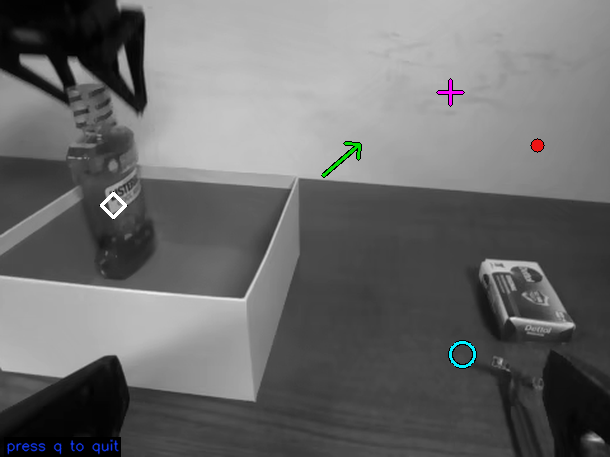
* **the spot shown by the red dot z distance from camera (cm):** 55.4
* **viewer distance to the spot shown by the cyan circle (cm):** 32.5
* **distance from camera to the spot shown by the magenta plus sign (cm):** 54.1
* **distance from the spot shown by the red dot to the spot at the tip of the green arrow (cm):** 24.7
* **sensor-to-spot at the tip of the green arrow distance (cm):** 59.9
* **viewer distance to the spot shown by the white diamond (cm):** 36.7
